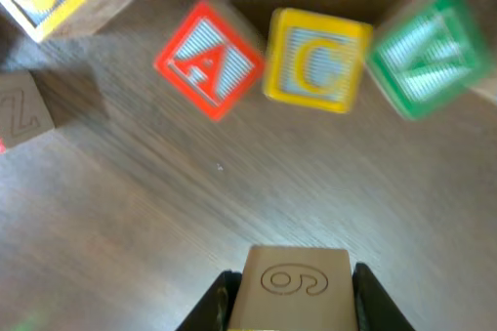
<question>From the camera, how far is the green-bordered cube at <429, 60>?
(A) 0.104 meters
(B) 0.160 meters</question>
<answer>A</answer>
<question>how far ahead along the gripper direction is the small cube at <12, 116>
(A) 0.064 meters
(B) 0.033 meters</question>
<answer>A</answer>
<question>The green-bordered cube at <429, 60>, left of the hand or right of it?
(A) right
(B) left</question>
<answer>A</answer>
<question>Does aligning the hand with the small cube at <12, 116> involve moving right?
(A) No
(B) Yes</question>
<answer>A</answer>
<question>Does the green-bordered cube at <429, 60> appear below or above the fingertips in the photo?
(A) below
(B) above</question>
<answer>B</answer>
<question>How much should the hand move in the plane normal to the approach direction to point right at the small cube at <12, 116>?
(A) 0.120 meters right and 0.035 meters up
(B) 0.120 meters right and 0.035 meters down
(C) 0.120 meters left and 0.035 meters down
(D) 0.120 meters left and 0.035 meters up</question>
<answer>D</answer>
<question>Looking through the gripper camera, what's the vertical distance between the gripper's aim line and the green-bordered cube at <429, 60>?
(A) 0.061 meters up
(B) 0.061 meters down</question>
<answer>A</answer>
